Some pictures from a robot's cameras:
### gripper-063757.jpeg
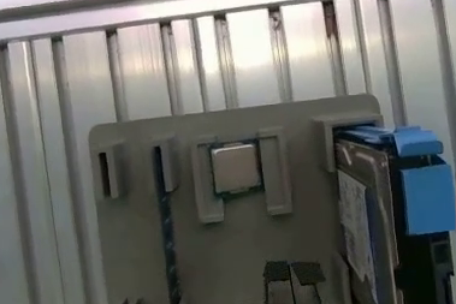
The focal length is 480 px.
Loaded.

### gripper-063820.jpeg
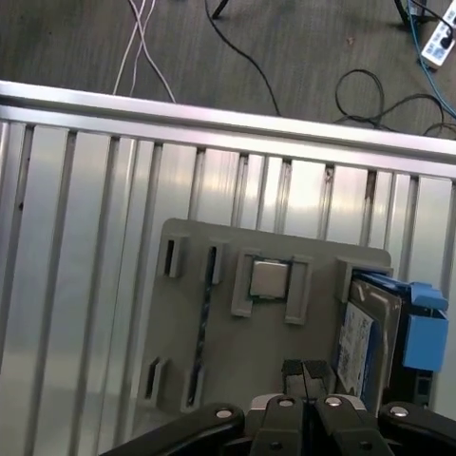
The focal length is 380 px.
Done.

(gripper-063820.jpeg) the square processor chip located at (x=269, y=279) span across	3.0 cm
